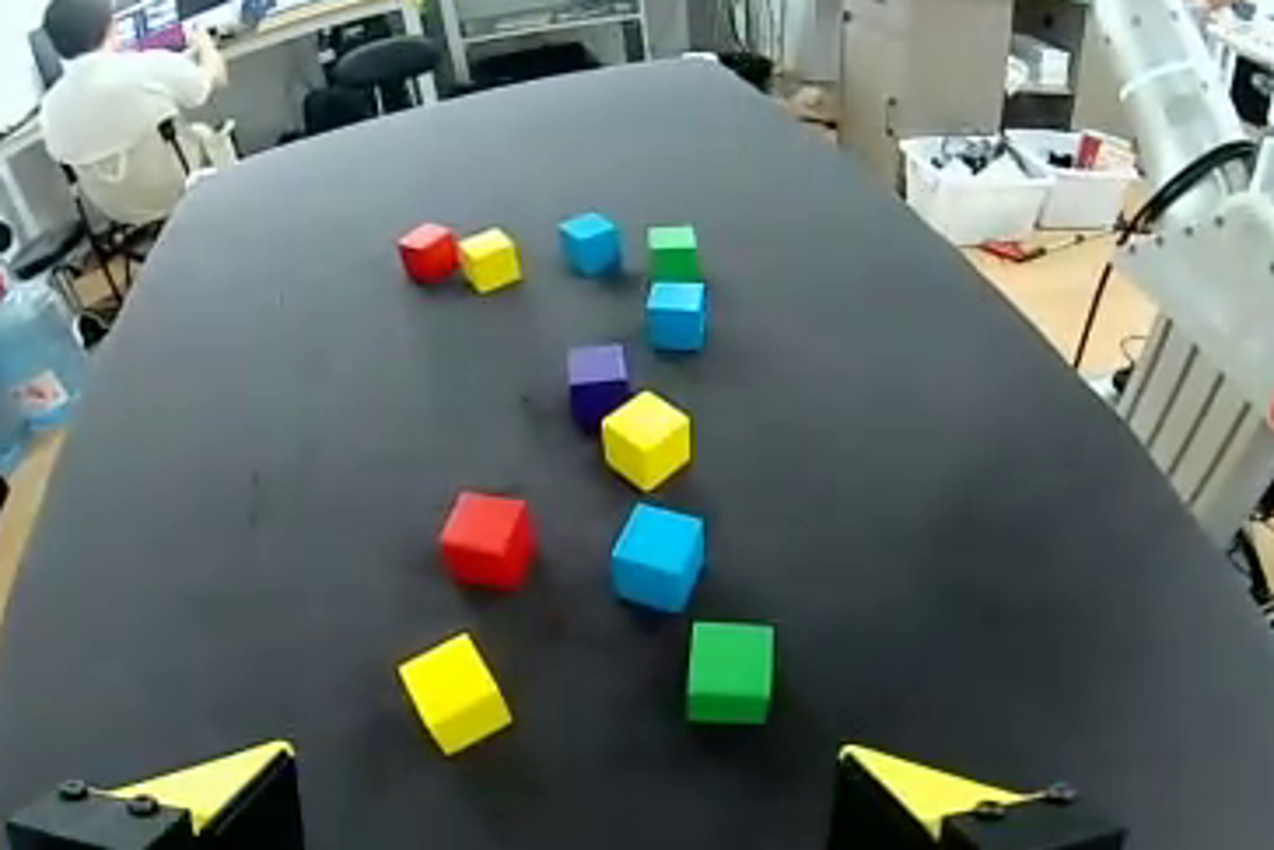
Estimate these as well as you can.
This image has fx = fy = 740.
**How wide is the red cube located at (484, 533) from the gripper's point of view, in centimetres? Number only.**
4.0

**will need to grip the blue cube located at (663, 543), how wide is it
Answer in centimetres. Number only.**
3.6

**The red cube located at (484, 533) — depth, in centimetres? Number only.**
31.6

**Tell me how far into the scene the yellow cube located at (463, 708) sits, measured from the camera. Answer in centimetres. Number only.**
26.2

